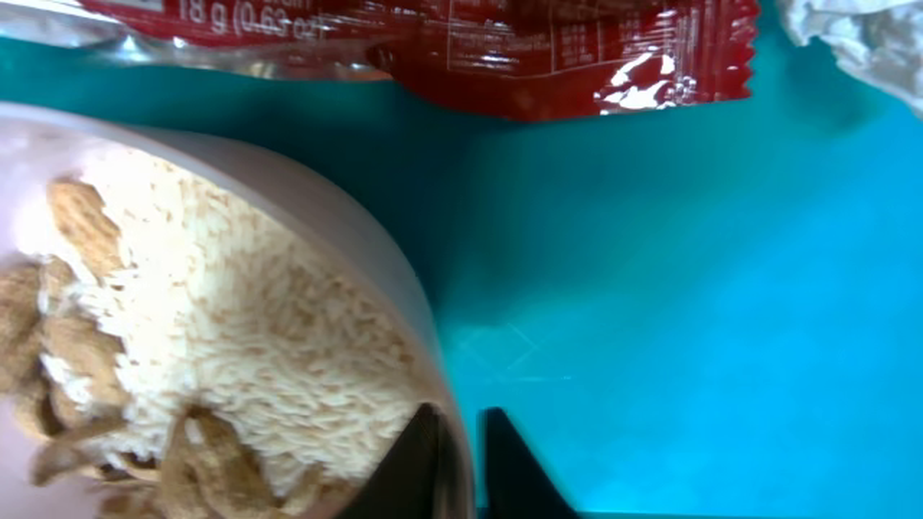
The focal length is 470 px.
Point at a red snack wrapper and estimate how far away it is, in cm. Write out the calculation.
Location: (524, 59)
Edges: (121, 60), (747, 60)
Span in the image = 747 - 121 = 626 px
True span ≈ 11.4 cm
Distance from the camera = focal length × true span / span in the image = 470 × 11.4 / 626 = 8.6 cm
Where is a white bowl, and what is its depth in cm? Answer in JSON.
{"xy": [46, 136], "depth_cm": 9.3}
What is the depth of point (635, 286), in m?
0.11
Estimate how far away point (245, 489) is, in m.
0.10
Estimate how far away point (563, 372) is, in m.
0.12
